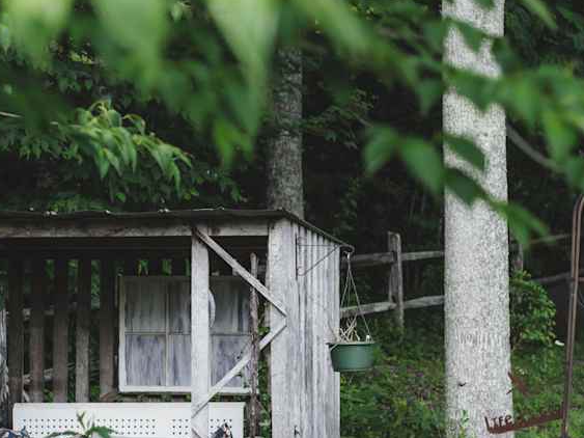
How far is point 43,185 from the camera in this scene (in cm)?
1049

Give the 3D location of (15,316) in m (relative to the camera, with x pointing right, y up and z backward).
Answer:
(-2.28, -0.79, -9.23)

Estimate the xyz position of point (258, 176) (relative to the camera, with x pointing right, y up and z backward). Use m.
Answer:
(-0.47, 0.59, -16.20)

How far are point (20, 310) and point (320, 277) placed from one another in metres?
2.50

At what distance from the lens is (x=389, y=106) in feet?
59.0

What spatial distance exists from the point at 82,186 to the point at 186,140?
1919 mm

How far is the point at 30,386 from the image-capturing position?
948 centimetres

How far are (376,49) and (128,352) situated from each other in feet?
26.9

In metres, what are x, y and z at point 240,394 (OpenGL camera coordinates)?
(-0.43, -1.45, -9.41)

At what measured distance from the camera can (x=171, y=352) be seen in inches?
373

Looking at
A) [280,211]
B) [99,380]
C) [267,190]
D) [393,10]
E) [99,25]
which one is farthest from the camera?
[267,190]

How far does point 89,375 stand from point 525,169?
957 cm

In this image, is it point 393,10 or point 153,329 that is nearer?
point 393,10

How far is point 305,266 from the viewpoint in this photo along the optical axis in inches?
325

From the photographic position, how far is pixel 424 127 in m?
16.9

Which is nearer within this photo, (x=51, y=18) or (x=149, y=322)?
(x=51, y=18)

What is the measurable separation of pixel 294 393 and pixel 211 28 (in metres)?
5.85

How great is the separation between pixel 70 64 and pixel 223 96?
8.40m

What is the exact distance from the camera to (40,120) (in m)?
1.83

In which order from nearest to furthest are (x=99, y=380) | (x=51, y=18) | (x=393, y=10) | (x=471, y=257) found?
(x=51, y=18) → (x=393, y=10) → (x=471, y=257) → (x=99, y=380)

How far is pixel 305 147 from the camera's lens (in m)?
17.7

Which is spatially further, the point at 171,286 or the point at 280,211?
the point at 171,286

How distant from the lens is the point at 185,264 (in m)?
10.4
